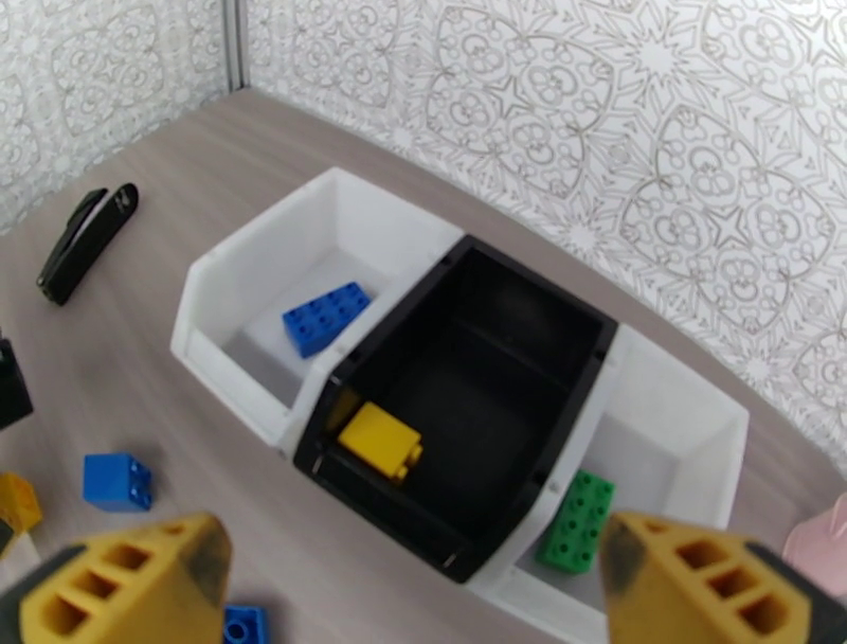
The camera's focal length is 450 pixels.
1. What is the position of the stapler relative to the gripper's fingertip point, as x, y, z in cm with camera axes x right, y down, z forward?
-32.9, -12.9, 23.7
